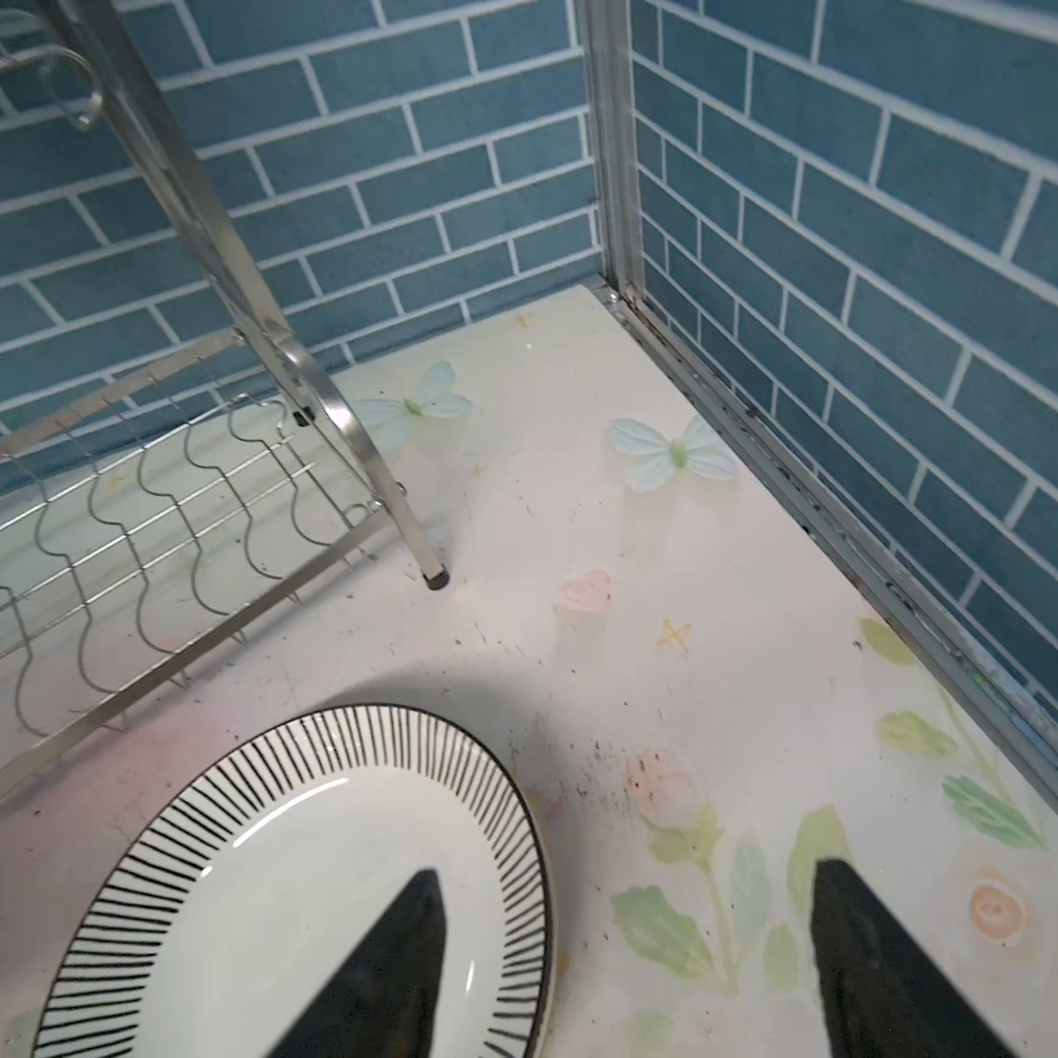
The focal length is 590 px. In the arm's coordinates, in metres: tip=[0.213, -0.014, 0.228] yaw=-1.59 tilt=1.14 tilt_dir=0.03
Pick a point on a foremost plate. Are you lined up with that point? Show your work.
Foremost plate: pixel (264, 872)
Going straight down, the gripper lands at: (663, 995)
Gap right in the image ≈ -0.200 m
Gap up in the image ≈ 0.045 m
Image right, in the arm's axes = (cos(yaw), sin(yaw)) = (cos(-1.59), sin(-1.59)) = (-0.019, -1.000)
Image up, in the arm's axes = (-sin(yaw), cos(yaw)) = (1.000, -0.019)
Move = gap right × image right + gap up × image up = -0.200 × (-0.019, -1.000) + 0.045 × (1.000, -0.019) = (0.049, 0.199) m
Goal = tip + move = (0.213, -0.014) + (0.049, 0.199) = (0.262, 0.185) m
Length of the move = √(0.049² + 0.199²) = 0.205 m
Lined up (within 0.02 m)? 0.205 ≥ 0.02, so no
